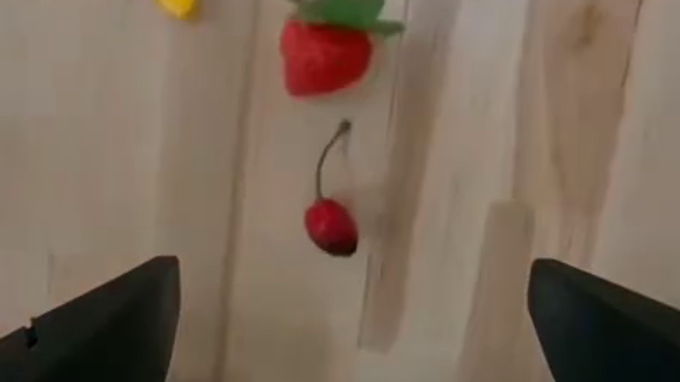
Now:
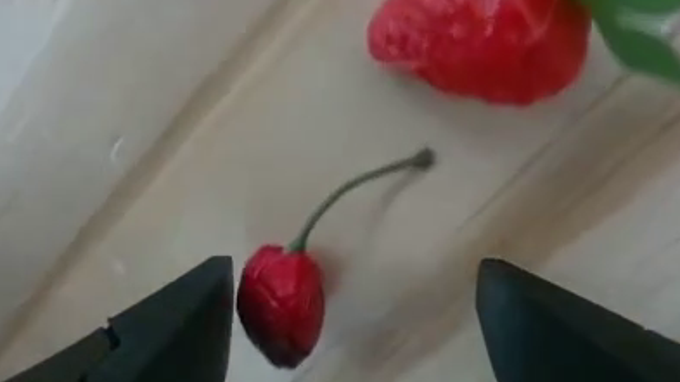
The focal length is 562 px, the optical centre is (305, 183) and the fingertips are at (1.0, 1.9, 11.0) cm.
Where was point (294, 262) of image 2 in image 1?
[321, 200]
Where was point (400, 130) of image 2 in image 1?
[326, 120]
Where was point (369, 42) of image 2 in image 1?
[287, 93]
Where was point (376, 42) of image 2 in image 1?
[289, 92]
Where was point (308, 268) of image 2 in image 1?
[331, 205]
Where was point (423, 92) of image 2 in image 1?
[323, 98]
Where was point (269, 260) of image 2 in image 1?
[310, 213]
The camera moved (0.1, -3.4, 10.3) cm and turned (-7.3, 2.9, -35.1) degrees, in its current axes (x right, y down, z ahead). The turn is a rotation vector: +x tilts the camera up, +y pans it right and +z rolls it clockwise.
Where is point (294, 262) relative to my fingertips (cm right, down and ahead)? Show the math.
In image 1: (321, 200)
Lens distortion: small
Without the rotation = (321, 200) rotated by (7.3, -2.9, 35.1) degrees = (303, 130)
Disparity in y = 130 - 262 = -132 px
Pixels from centre = 130 - 183 = -53 px
Depth = (focal length * move down - pixels from centre * move ahead) / disparity = (562 * (-3.4) - (-53) * 10.3) / (-132) = (-1910.8 - (-545.9)) / (-132) = -1364.9 / (-132) = 10.3 cm
Right of the camera = (x - centre x) * depth / focal length = (294 - 305) * 10.3 / 562 = -0.2 cm
Down from the camera = (y - centre y) * depth / focal length = (262 - 183) * 10.3 / 562 = 1.4 cm
From the fingertips = (right, down, depth) - fingertips = (-0.2, 1.4, 10.3) - (1.0, 1.9, 11.0) = (-1.2, -0.5, -0.7) cm
Between the fingers? yes
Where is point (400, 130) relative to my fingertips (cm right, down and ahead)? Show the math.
In image 1: (326, 120)
Lens distortion: small
Without the rotation = (326, 120) rotated by (7.3, -2.9, 35.1) degrees = (354, 66)
Disparity in y = 66 - 130 = -64 px
Pixels from centre = 66 - 183 = -117 px
Depth = (focal length * move down - pixels from centre * move ahead) / disparity = (562 * (-3.4) - (-117) * 10.3) / (-64) = (-1910.8 - (-1205.1)) / (-64) = -705.7 / (-64) = 11.0 cm
Right of the camera = (x - centre x) * depth / focal length = (400 - 305) * 11.0 / 562 = 1.9 cm
Down from the camera = (y - centre y) * depth / focal length = (130 - 183) * 11.0 / 562 = -1.0 cm
From the fingertips = (right, down, depth) - fingertips = (1.9, -1.0, 11.0) - (1.0, 1.9, 11.0) = (0.9, -2.9, 0.0) cm
Between the fingers? no
